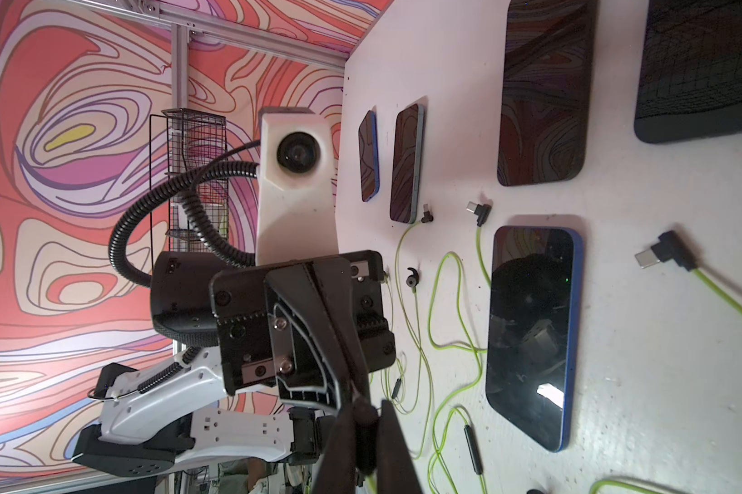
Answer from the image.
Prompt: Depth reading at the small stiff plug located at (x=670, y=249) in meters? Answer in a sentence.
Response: The small stiff plug located at (x=670, y=249) lies at roughly 0.161 m from the camera.

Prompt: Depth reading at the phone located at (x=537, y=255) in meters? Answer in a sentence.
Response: The phone located at (x=537, y=255) lies at roughly 0.233 m from the camera.

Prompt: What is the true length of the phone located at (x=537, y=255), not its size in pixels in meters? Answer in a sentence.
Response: The real-world length of the phone located at (x=537, y=255) comes to approximately 0.152 m.

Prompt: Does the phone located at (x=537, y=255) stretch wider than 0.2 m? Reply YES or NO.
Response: NO

